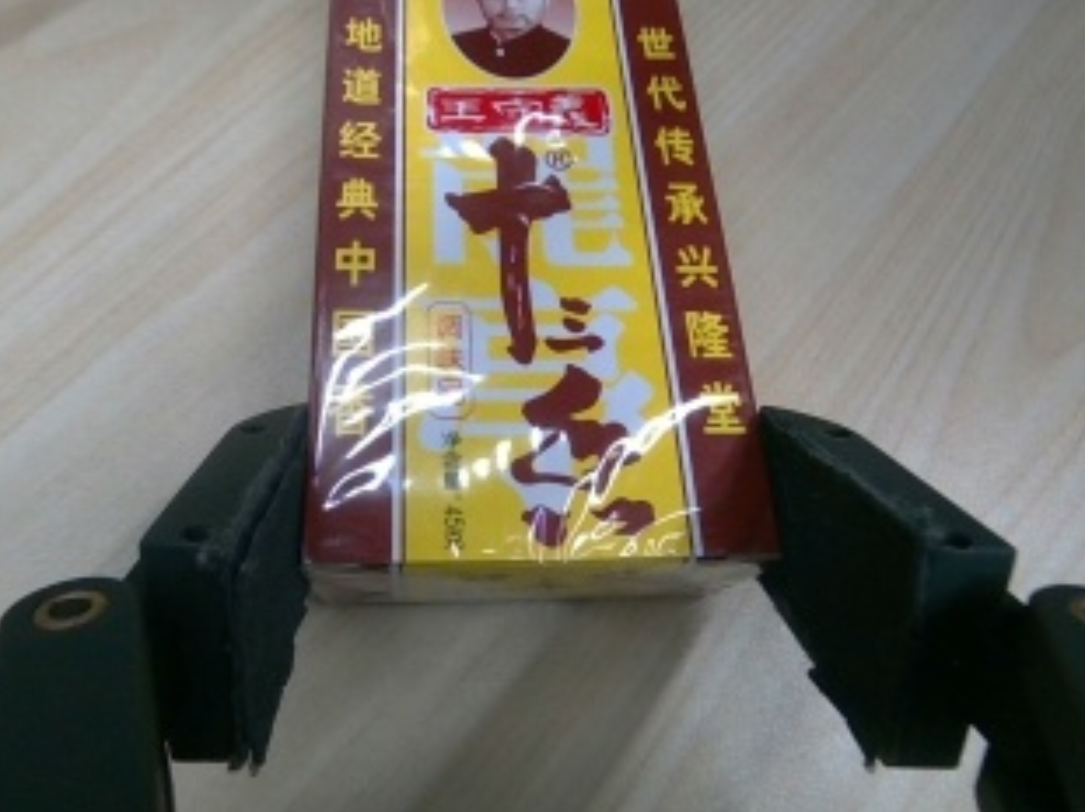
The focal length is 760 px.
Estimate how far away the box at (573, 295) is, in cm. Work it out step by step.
Actual size ~ 4.9 cm
Endpoints: (316, 295), (733, 295)
Size in the image = 733 - 316 = 417 px
Depth = focal length * actual size / size in the image = 760 * 4.9 / 417 = 8.9 cm
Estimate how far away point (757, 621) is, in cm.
11.4
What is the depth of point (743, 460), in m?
0.084
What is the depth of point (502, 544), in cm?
7.8
